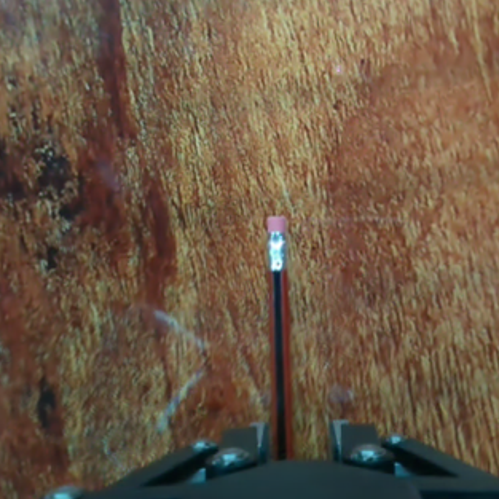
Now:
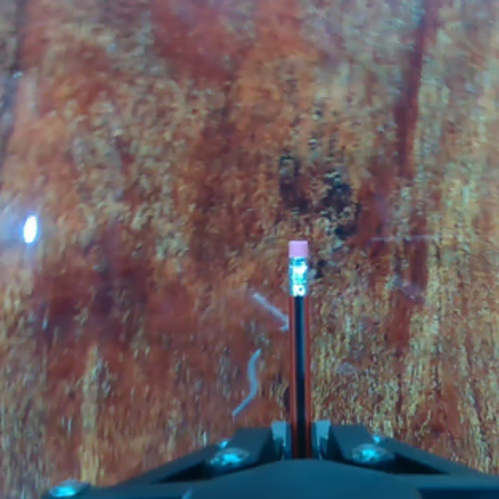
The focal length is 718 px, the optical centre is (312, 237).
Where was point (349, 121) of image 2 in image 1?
[50, 85]
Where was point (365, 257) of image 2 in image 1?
[100, 234]
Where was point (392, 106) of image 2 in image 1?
[95, 58]
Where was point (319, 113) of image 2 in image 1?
[14, 82]
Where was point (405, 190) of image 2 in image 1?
[130, 151]
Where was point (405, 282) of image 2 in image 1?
[151, 253]
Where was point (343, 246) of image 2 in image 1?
[73, 227]
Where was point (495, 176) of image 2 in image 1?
[224, 117]
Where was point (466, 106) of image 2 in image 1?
[176, 44]
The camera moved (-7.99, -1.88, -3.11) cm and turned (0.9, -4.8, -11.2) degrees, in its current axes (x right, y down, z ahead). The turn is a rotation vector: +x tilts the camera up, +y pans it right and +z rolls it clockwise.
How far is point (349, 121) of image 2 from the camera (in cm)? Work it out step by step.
Same point in image 1: (50, 85)
Lens distortion: small
With the camera's turn undone = (50, 85) rotated by (-0.9, 4.8, 11.2) degrees = (149, 59)
Shift in x = 149 - 349 = -200 px
Pixels from centre = 149 - 312 = -163 px
Depth = (focal length * move right - pixels from centre * move ahead) / shift = (718 * (-7.99) - (-163) * (-3.11)) / (-200) = (-5736.82 - 506.93) / (-200) = -6243.75 / (-200) = 31.2 cm
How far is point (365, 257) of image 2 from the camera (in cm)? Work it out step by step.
Same point in image 1: (100, 234)
Lens distortion: small
With the camera's turn undone = (100, 234) rotated by (-0.9, 4.8, 11.2) degrees = (167, 211)
Shift in x = 167 - 365 = -198 px
Pixels from centre = 167 - 312 = -145 px
Depth = (focal length * move right - pixels from centre * move ahead) / shift = (718 * (-7.99) - (-145) * (-3.11)) / (-198) = (-5736.82 - 450.95) / (-198) = -6187.77 / (-198) = 31.3 cm
